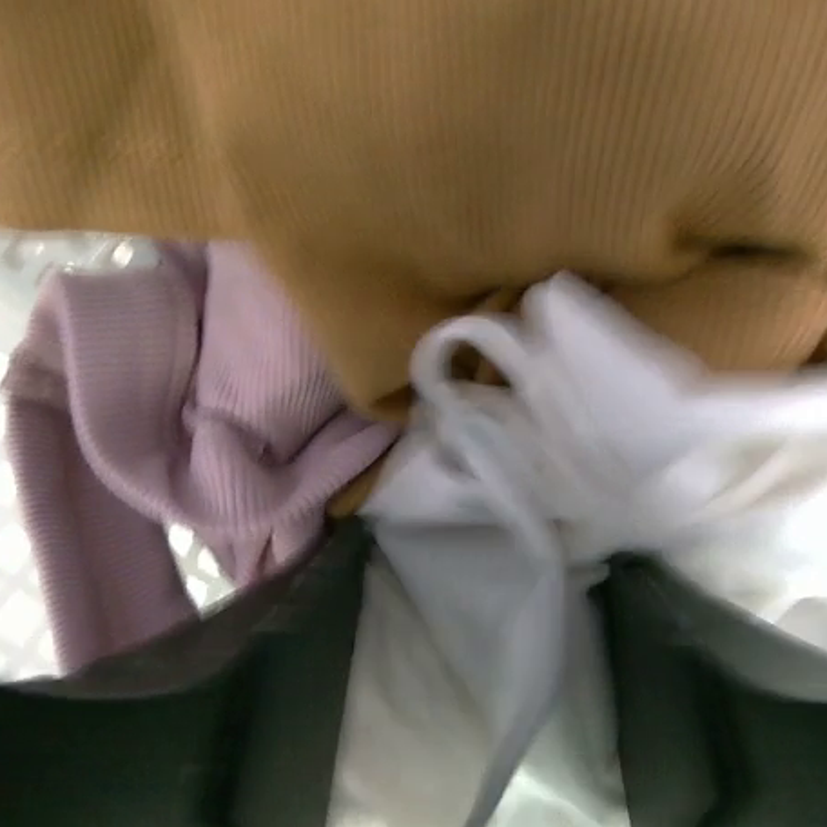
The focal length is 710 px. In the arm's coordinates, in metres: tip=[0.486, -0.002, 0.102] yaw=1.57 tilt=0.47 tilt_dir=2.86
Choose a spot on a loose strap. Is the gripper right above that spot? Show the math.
Loose strap: at (537, 626)
Spot straight below the gripper: (481, 533)
Offset right in the image ≈ 0.005 m
Offset up in the image ≈ 0.003 m
Image right, in the arm's axes = (cos(yaw), sin(yaw)) = (cos(1.57), sin(1.57)) = (0.001, 1.000)
Image up, in the arm's axes = (-sin(yaw), cos(yaw)) = (-1.000, 0.001)
Move = offset right · image right + offset up · image up = 0.005 · (0.001, 1.000) + 0.003 · (-1.000, 0.001) = (-0.003, 0.005) m
Target = tip + move = (0.486, -0.002) + (-0.003, 0.005) = (0.483, 0.003) m
Length of the move = √((-0.003)² + 0.005²) = 0.006 m
Lined up (within 0.02 m)? 0.006 < 0.02, so yes
